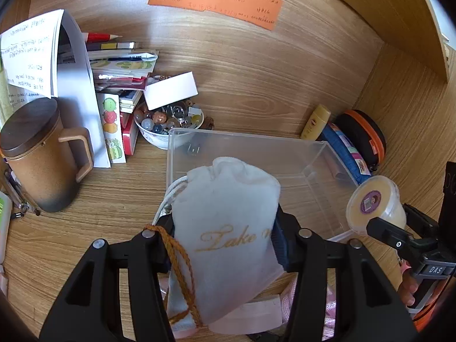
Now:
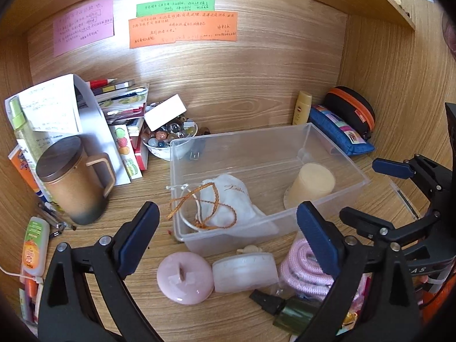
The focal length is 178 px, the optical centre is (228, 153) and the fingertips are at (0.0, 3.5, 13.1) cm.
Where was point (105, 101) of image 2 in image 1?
[100, 60]
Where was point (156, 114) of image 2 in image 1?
[160, 90]
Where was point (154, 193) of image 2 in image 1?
[137, 188]
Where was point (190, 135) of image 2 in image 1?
[194, 126]
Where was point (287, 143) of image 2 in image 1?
[296, 157]
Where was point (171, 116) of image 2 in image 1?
[177, 97]
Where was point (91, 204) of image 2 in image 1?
[59, 190]
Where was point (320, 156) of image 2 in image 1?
[325, 177]
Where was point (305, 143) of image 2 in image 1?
[313, 161]
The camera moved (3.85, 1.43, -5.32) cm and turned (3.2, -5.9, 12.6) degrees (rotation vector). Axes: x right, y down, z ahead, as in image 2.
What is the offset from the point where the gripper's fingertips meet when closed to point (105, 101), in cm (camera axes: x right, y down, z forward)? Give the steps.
In image 1: (100, 60)
Lens distortion: too large to triangulate
Depth ≈ 22.6 cm
Right of the camera ≈ -19.8 cm
Down from the camera ≈ -8.4 cm
Offset = (right, down, depth) - fingertips = (-19.8, -8.4, 22.6) - (0.0, 3.5, 13.1) = (-19.8, -11.9, 9.5) cm
Between the fingers? no
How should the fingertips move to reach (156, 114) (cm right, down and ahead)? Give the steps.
In image 1: (160, 90)
Lens distortion: too large to triangulate
Depth ≈ 27.9 cm
Right of the camera ≈ -12.2 cm
Down from the camera ≈ -6.7 cm
Offset = (right, down, depth) - fingertips = (-12.2, -6.7, 27.9) - (0.0, 3.5, 13.1) = (-12.2, -10.2, 14.8) cm
Between the fingers? no
